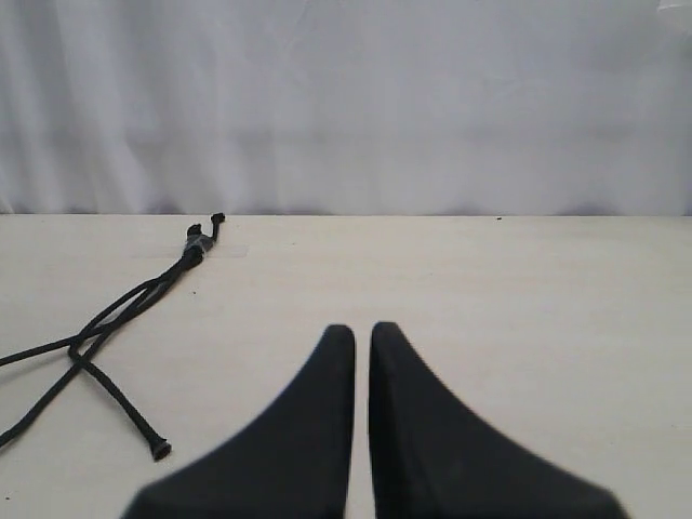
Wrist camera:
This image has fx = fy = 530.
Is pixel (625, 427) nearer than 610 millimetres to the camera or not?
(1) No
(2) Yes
(2)

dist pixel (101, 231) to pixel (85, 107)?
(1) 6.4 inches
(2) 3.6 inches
(1)

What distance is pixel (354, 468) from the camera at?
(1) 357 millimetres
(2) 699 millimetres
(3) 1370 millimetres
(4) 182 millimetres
(1)

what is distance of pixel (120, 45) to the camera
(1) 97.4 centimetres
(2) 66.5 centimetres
(2)

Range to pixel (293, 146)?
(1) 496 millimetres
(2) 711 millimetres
(2)

